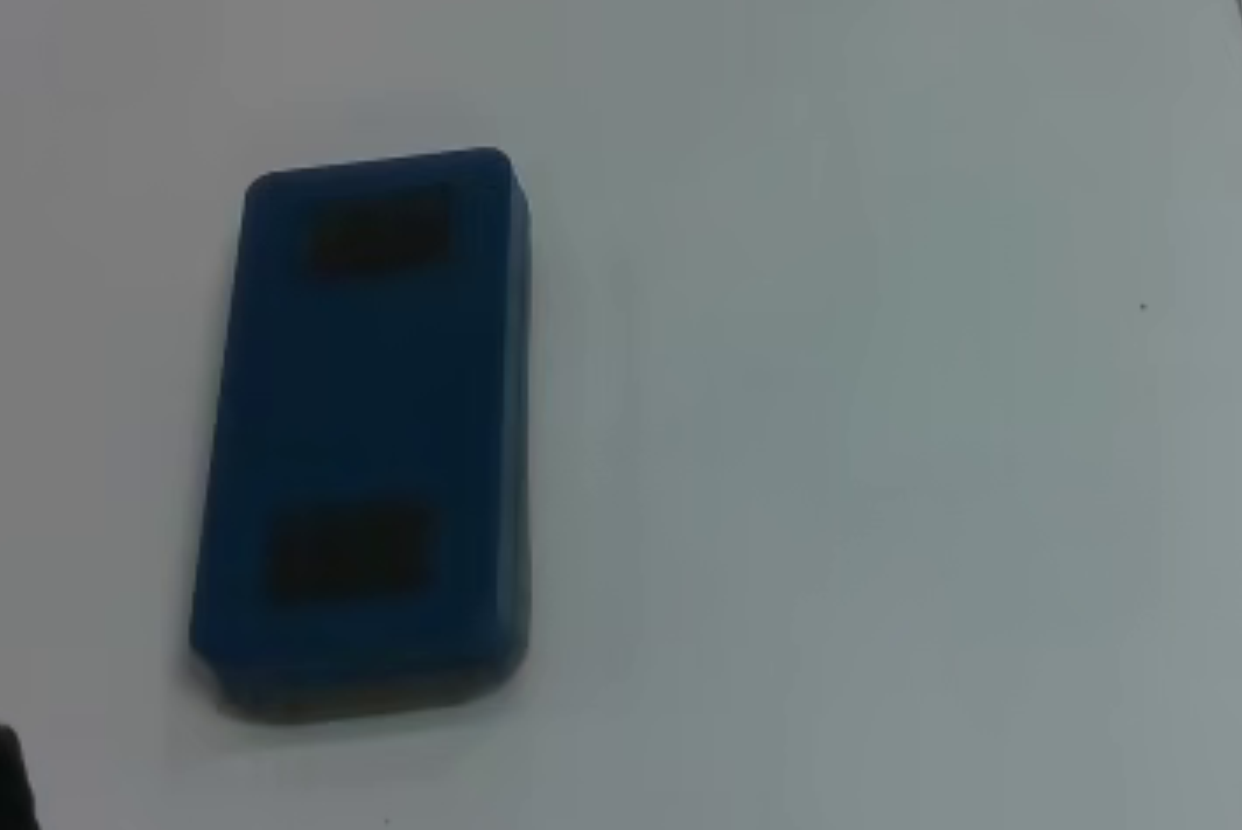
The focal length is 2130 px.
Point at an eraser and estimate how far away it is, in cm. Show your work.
Pixel: (369, 425)
Edge pixels: (215, 434), (526, 434)
Apparent size = 526 − 215 = 311 px
True size ≈ 5.7 cm
Distance = focal length × true size / apparent size = 2130 × 5.7 / 311 = 39.0 cm
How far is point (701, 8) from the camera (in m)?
0.493
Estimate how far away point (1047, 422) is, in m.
0.419
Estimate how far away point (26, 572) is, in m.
0.409
